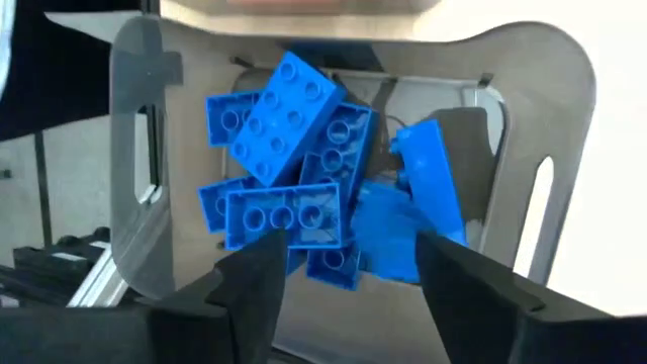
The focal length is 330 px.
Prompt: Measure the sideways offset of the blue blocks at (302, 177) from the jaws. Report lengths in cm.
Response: left 2.4

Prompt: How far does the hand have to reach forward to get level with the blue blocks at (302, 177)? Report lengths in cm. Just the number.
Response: 8.2

